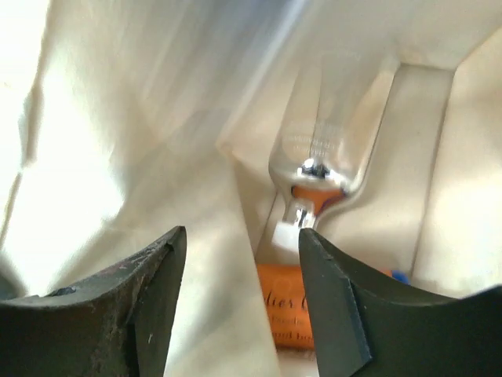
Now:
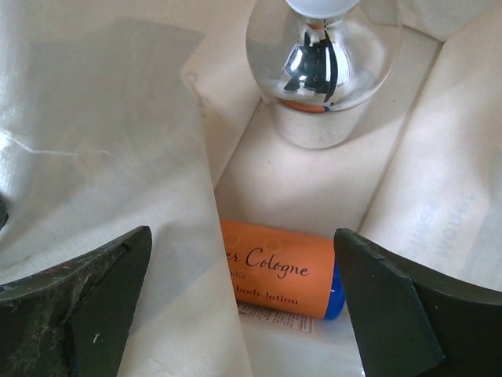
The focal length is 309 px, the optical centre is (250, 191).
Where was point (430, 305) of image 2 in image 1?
on the gripper
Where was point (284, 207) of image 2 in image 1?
hidden
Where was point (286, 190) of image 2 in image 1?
hidden
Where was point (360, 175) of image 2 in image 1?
hidden
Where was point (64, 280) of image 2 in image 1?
on the gripper
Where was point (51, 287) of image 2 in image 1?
on the gripper
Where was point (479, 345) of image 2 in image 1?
on the gripper
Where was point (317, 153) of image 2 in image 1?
hidden
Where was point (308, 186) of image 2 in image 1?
hidden
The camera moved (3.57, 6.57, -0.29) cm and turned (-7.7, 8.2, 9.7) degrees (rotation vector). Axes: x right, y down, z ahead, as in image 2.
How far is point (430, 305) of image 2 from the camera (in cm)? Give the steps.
In image 1: it moves with the camera, so can't triangulate
Depth ≈ 7.5 cm
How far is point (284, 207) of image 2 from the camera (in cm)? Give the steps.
In image 1: hidden, so can't triangulate
Depth ≈ 25.5 cm
